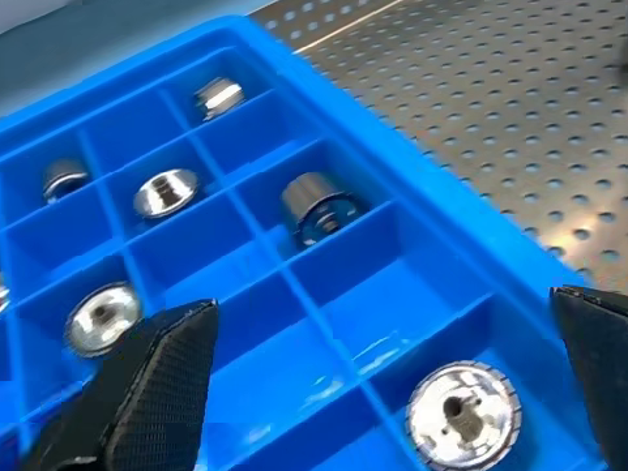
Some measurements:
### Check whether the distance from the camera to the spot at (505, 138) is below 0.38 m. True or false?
true

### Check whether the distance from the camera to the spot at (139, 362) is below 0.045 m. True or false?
false

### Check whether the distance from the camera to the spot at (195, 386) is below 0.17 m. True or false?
true

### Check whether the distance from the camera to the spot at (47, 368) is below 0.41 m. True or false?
true

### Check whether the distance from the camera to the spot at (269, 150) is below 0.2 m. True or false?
false

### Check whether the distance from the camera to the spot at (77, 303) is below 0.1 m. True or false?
false

